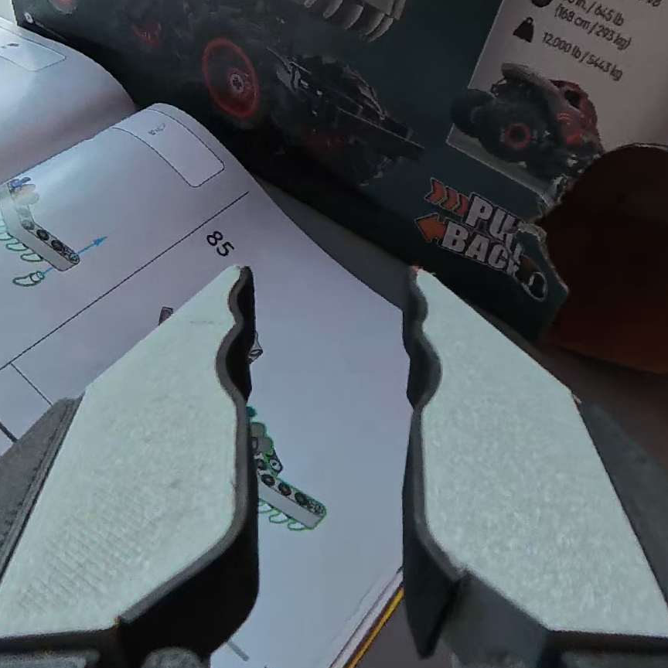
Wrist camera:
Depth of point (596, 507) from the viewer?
0.077 m
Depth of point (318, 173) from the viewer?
0.233 m
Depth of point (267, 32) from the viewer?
0.202 m
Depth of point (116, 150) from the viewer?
0.220 m
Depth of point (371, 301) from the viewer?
0.228 m
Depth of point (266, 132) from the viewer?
0.233 m
